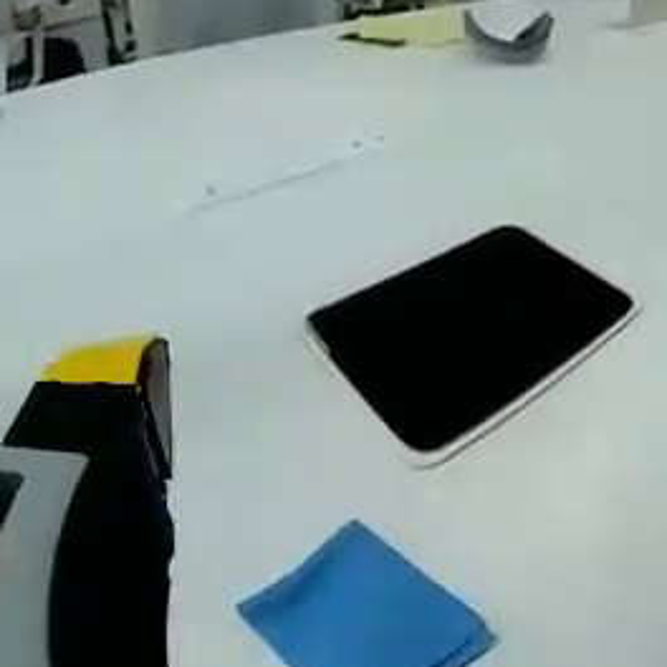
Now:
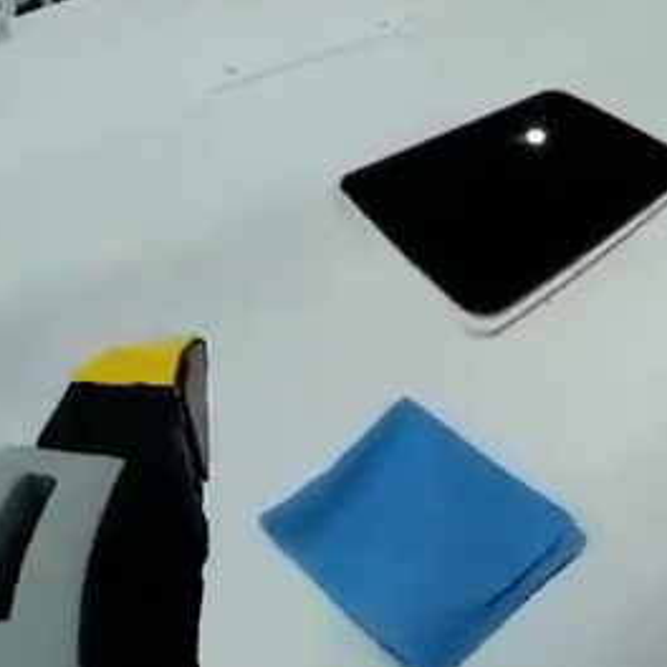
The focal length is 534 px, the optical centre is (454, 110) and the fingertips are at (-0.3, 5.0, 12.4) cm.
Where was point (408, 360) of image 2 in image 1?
[356, 488]
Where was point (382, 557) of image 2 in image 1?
[332, 641]
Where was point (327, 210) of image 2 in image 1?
[294, 343]
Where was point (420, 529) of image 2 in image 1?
[361, 623]
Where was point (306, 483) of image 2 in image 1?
[274, 582]
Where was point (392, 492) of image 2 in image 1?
[342, 593]
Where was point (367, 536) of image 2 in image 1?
[320, 625]
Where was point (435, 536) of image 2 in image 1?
[373, 629]
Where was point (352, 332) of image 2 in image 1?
[312, 459]
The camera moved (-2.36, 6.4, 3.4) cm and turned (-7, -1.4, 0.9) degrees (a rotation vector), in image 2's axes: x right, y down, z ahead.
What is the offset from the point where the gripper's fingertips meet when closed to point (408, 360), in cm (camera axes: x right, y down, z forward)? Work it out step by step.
Same point in image 1: (356, 488)
Lens distortion: too large to triangulate
Depth by eye ≈ 25.0 cm
Right of the camera ≈ -2.4 cm
Down from the camera ≈ 12.7 cm
From the fingertips = (right, down, depth) - fingertips = (-2.4, 12.7, 25.0) - (-0.3, 5.0, 12.4) = (-2.1, 7.7, 12.6) cm
Would the fingertips close on that exact spot? no
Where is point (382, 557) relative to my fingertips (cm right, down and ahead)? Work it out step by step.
Same point in image 1: (332, 641)
Lens distortion: too large to triangulate
Depth by eye ≈ 15.0 cm
Right of the camera ≈ -2.8 cm
Down from the camera ≈ 17.2 cm
From the fingertips = (right, down, depth) - fingertips = (-2.8, 17.2, 15.0) - (-0.3, 5.0, 12.4) = (-2.5, 12.2, 2.6) cm
Would the fingertips close on that exact spot? no
